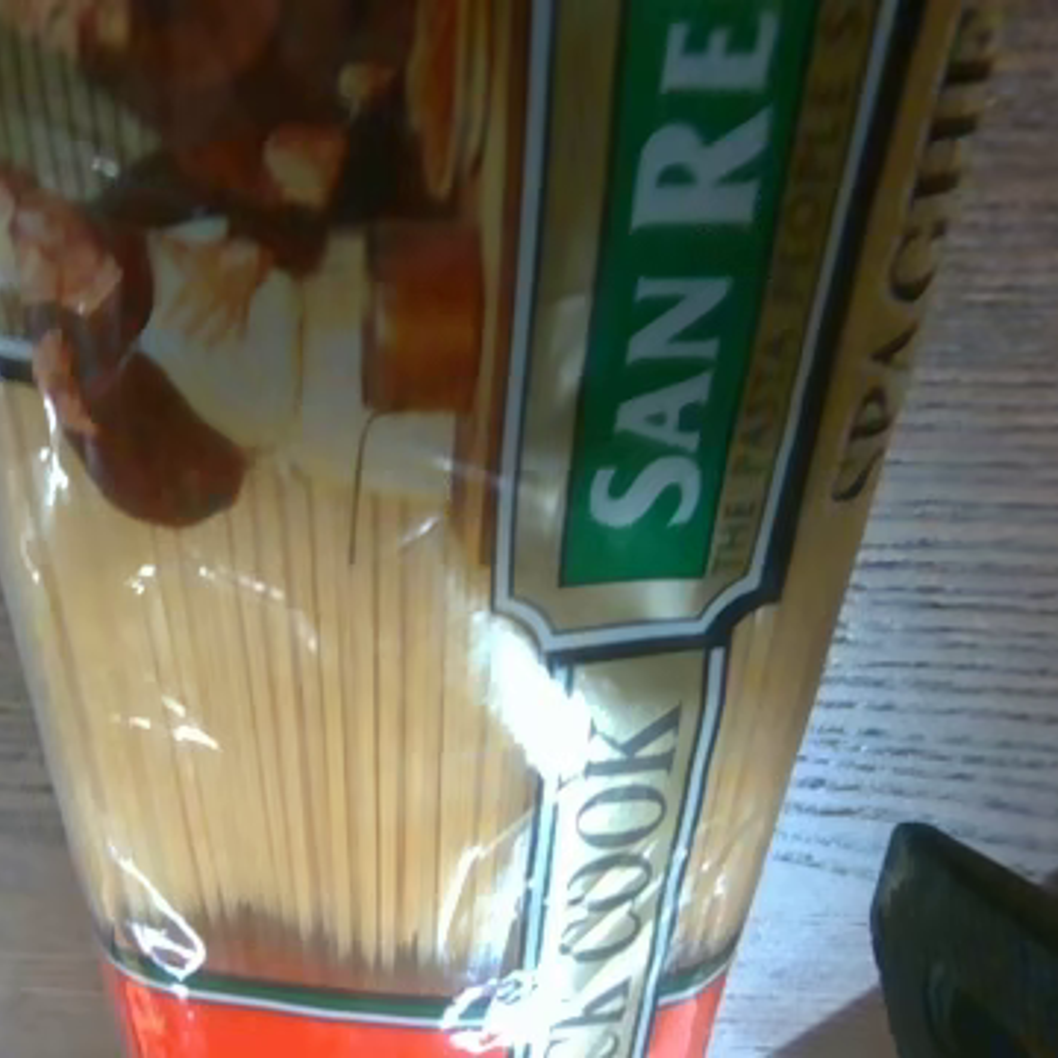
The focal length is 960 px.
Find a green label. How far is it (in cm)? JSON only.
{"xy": [712, 57], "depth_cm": 6.1}
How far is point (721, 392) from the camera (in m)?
0.073
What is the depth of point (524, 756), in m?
0.090
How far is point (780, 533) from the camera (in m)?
0.081
